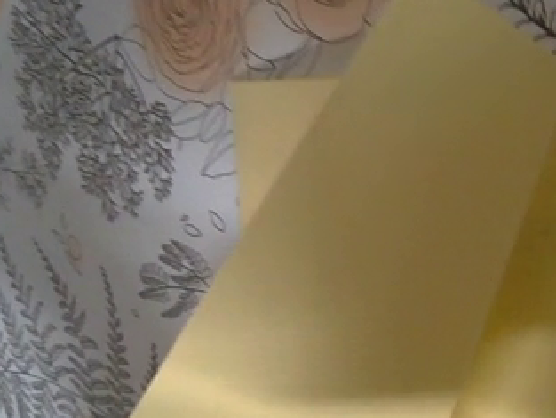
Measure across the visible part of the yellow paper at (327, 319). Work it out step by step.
Physical size ≈ 4.1 cm
Opposite edges: (219, 275), (464, 376)
Size in the image = √((464 − 219)² + (376 − 275)²) = 265 px
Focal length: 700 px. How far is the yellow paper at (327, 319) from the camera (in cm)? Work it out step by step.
Depth = focal length × physical size / size in the image = 700 × 4.1 / 265 = 10.8 cm
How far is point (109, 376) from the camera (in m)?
0.203
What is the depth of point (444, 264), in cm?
9.7
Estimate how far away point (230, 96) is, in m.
0.138
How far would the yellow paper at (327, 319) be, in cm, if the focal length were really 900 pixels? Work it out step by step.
Depth = focal length × physical size / size in the image = 900 × 4.1 / 265 = 13.9 cm
